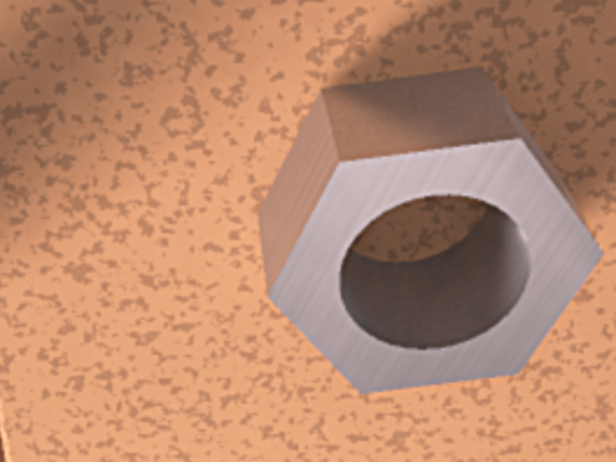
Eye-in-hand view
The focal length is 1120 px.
Depth reading at the nut at [444, 292]? 11.1 centimetres
How far into the scene is the spot at [246, 131], counting from the camera? 10.5 centimetres
Please estimate how far the spot at [225, 92] lies from the nut at [444, 292]. 2.9 centimetres
If you measured straight from the spot at [246, 131] to the spot at [519, 85] with a ruler, what would you get? 2.6 centimetres
From this vantage point, how far off is the spot at [519, 85]? 10.6 centimetres
distance from camera to the spot at [225, 92]? 10.3 centimetres
For this image, determine the depth of the spot at [113, 136]. 10.4 centimetres
Please verify whether the lens is less than 20 centimetres from the spot at [232, 376]. True or false? true
